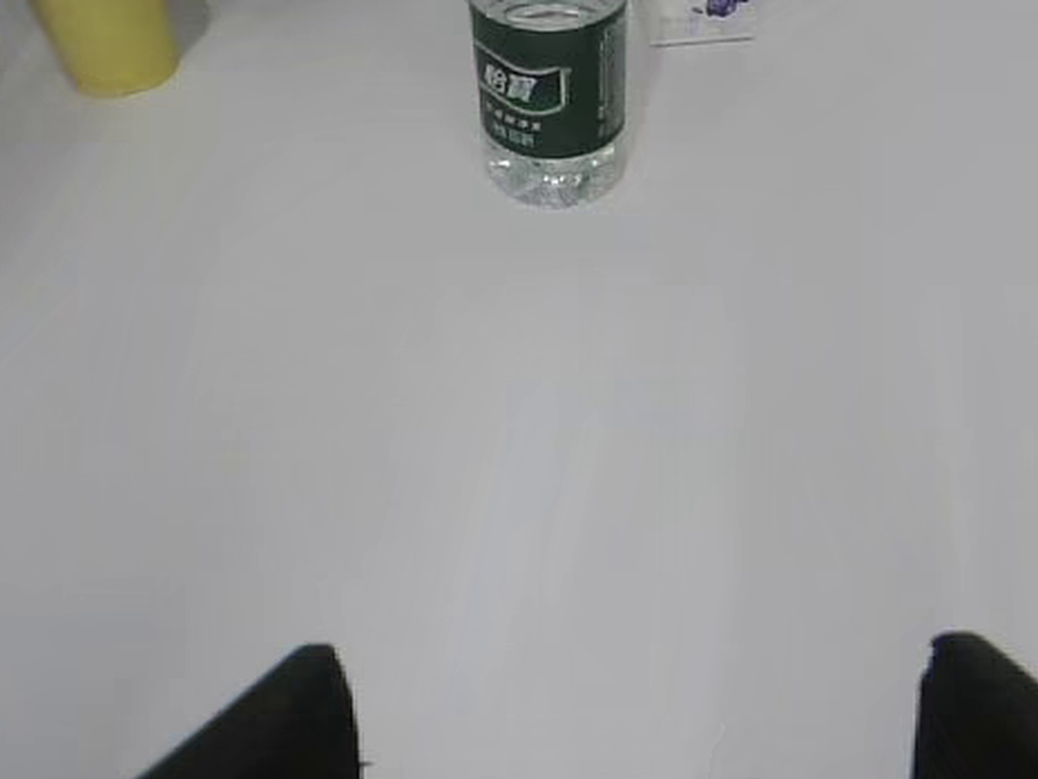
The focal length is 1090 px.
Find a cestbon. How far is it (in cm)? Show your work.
Location: (550, 99)
Endpoints: (478, 103), (623, 103)
Span in the image = 623 - 478 = 145 px
Physical span ≈ 5.4 cm
Depth = focal length × physical span / span in the image = 1090 × 5.4 / 145 = 40.6 cm
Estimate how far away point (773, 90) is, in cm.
47.8
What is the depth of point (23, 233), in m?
0.413
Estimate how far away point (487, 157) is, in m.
0.425
